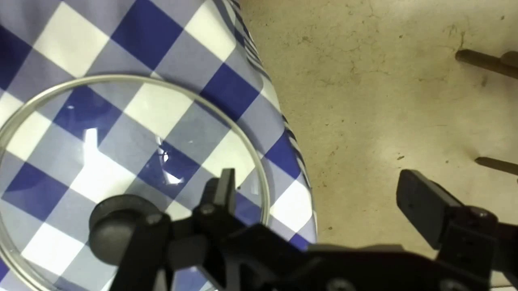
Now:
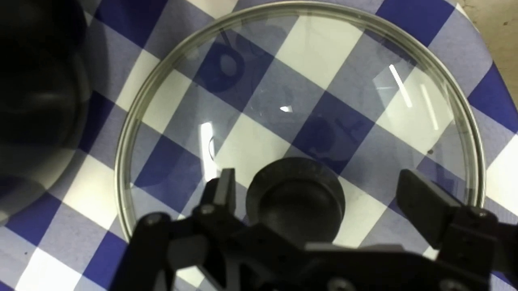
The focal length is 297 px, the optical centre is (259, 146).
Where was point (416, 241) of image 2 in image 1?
hidden
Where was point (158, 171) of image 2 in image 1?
[23, 190]
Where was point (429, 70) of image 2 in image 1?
[238, 134]
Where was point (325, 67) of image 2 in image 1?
[164, 123]
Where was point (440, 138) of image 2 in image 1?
[245, 179]
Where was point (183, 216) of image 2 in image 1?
[46, 224]
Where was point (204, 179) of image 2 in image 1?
[65, 198]
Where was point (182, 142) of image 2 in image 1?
[45, 169]
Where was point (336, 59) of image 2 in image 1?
[172, 118]
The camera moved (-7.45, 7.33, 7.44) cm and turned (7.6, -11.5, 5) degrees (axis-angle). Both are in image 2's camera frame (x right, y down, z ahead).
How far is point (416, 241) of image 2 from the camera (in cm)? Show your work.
In image 1: hidden, so can't triangulate
Estimated depth ≈ 21.4 cm
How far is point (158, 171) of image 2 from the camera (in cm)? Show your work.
In image 1: (23, 190)
Lens distortion: small
Corrected for the turn = (23, 190) rotated by (-7.6, 11.5, -5) degrees = (108, 240)
Disparity in y = 240 − 171 = 69 px
Pixels from centre = 240 − 146 = 94 px
Depth = (focal length × move down − pixels from centre × move ahead) ÷ disparity = (297 × 7.33 − 94 × 7.44) ÷ 69 = (2177.01 − 699.36) ÷ 69 = 1477.65 ÷ 69 = 21.4 cm
